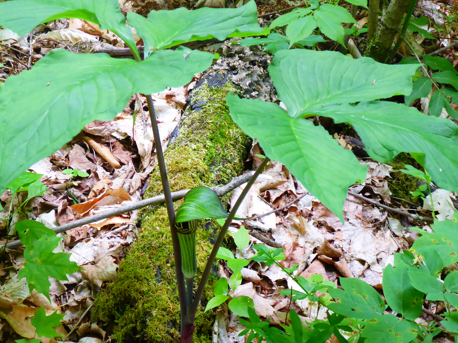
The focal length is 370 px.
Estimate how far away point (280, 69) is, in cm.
39.0
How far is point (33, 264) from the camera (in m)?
0.482
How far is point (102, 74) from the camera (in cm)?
29.4
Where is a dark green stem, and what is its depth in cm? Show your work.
Location: (170, 212)
Opposite edges: (149, 95), (183, 327)
Apparent size = sqrt((183 - 149)^2 + (327 - 95)^2) = 234 px
Real size ≈ 26.3 cm
Depth = focal length * real size / apparent size = 370 * 26.3 / 234 = 41.6 cm
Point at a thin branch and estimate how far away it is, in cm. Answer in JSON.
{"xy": [132, 208], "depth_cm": 63.2}
